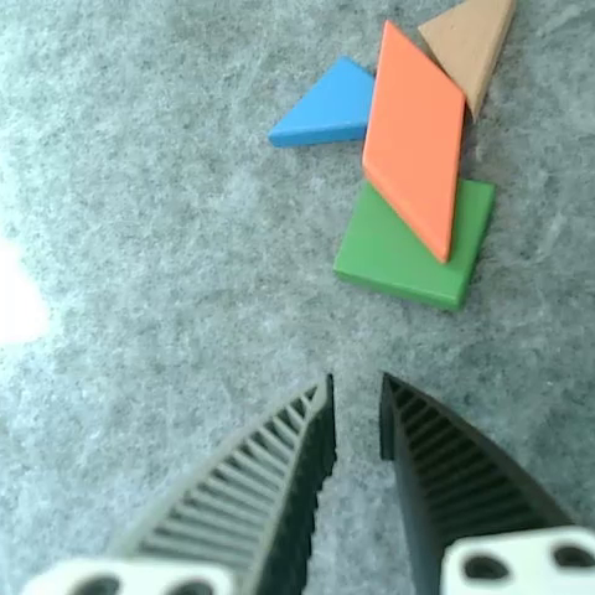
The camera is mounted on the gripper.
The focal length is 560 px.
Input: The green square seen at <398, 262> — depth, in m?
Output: 0.136 m
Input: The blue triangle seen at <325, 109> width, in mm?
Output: 26 mm
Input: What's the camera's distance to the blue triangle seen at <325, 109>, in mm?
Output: 150 mm
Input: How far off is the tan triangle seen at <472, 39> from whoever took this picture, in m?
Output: 0.151 m
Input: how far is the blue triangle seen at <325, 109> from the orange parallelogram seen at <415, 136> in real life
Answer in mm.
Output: 27 mm
